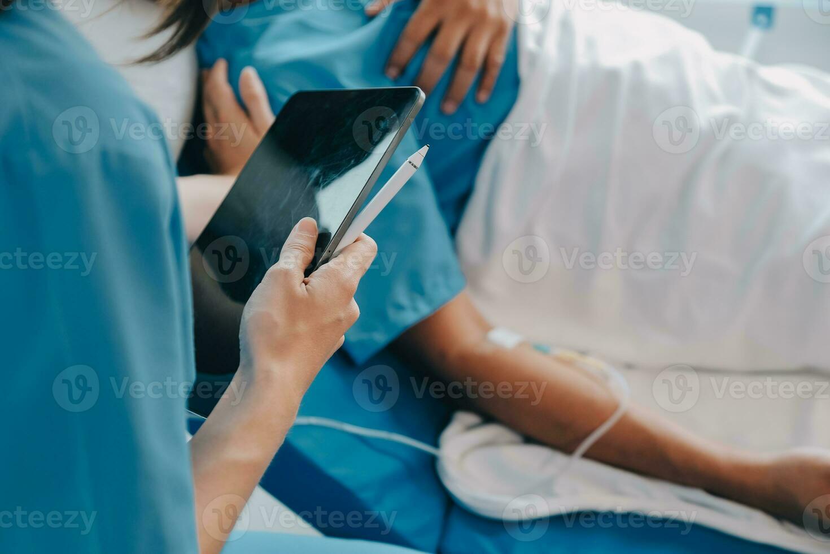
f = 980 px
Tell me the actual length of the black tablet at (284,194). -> 263mm
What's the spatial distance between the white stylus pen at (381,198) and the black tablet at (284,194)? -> 97mm
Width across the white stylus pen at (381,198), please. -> 10mm
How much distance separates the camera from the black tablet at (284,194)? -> 698mm
